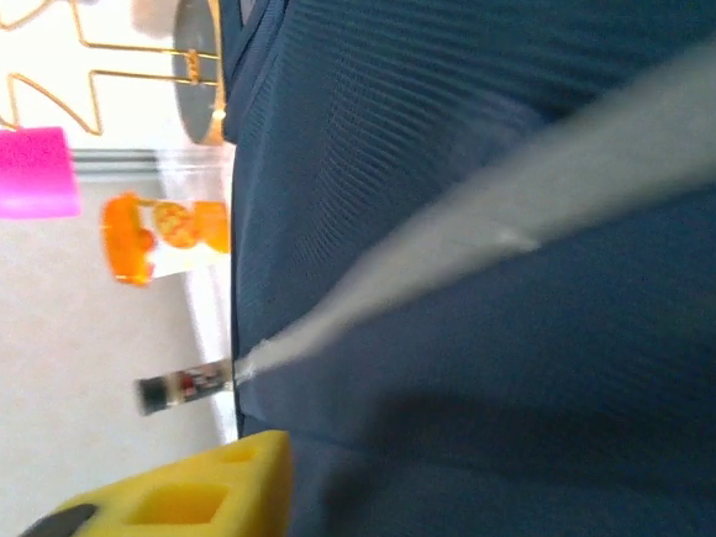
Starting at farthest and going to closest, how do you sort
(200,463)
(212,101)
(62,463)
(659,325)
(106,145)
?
(106,145) > (62,463) > (212,101) > (200,463) > (659,325)

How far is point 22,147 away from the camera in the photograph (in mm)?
410

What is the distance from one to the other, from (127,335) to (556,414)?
2.424ft

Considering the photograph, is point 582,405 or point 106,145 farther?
point 106,145

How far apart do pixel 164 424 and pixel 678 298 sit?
2.418 ft

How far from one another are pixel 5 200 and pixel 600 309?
0.488m

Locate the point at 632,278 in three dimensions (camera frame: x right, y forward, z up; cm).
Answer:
(3.5, 6.1, -0.1)

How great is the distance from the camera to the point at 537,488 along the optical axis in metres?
0.070

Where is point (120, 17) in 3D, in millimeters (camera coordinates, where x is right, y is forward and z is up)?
(-269, 546, 283)

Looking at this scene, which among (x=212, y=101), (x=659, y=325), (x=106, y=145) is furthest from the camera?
(x=106, y=145)

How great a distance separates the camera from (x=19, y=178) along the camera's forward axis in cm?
41.0

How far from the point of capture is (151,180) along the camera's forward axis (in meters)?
0.805

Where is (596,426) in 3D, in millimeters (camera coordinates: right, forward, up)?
(31, 62, -20)

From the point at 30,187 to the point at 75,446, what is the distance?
37.7 centimetres

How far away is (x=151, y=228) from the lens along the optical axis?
466 mm

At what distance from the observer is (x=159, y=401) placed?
516mm

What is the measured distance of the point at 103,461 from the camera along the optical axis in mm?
634

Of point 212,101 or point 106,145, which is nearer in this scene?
point 212,101

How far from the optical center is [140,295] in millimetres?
734

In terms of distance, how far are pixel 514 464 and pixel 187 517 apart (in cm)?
5.0

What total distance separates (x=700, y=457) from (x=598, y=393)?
0.012m

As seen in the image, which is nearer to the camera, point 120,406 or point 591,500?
point 591,500

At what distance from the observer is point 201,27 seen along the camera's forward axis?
457 mm
